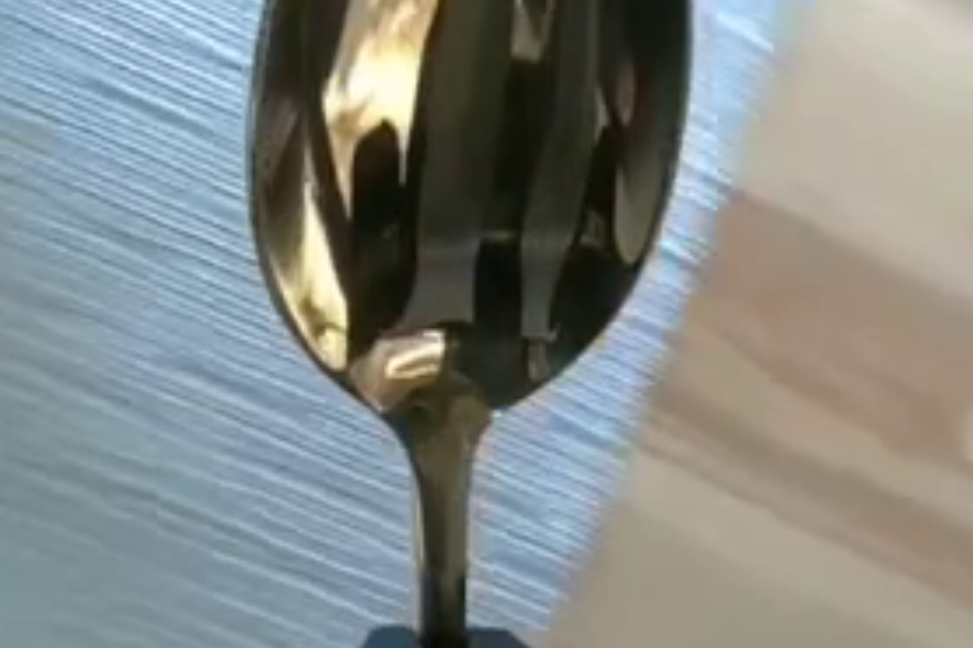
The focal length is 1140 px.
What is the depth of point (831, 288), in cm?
26.1
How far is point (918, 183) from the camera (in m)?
0.261
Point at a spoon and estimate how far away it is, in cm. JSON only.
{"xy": [477, 15], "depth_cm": 8.5}
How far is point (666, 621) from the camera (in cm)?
26.1
